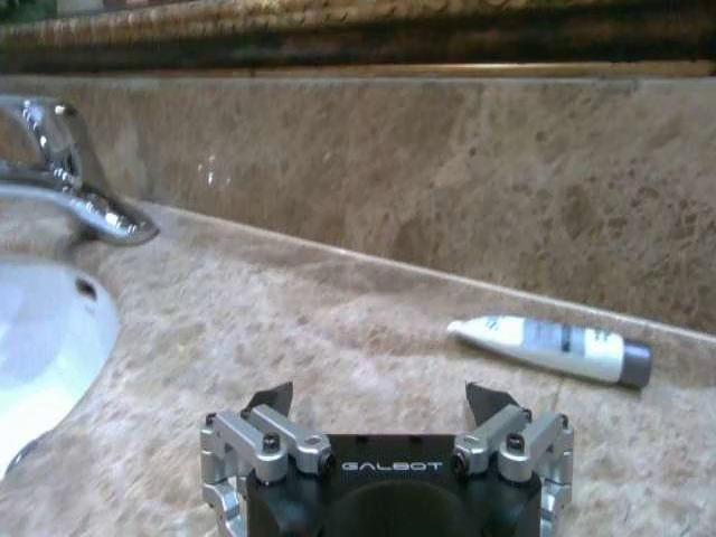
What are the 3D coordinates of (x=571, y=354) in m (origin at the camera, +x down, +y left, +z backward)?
(0.036, -0.129, -0.222)

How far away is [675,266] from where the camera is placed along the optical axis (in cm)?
24.1

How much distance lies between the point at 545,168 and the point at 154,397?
29.4 cm

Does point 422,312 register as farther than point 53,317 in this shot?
No

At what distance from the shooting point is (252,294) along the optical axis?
323mm

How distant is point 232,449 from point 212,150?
334 mm

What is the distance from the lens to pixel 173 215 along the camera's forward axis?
47.1 cm

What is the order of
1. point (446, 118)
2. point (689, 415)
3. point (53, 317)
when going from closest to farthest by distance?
point (689, 415)
point (446, 118)
point (53, 317)

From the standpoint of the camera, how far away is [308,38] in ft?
1.01

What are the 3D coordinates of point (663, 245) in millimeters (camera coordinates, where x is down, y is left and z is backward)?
(-15, -202, -240)

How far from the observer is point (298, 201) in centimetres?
37.8

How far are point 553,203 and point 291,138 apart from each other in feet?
0.78

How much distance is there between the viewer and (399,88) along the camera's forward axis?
292mm

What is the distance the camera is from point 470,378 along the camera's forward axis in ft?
0.77

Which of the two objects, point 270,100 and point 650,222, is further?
point 270,100

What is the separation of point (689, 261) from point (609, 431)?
0.11 metres

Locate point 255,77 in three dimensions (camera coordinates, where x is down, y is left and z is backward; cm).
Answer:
(-14.6, 10.4, -35.6)

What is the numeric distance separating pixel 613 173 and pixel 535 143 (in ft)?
0.17

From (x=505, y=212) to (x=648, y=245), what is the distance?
9.4 cm

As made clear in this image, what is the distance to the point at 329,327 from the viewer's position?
282 mm

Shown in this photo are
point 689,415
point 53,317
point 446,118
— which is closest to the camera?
point 689,415

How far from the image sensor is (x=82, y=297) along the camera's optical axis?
1.444 feet

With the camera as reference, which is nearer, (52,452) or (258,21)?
(52,452)
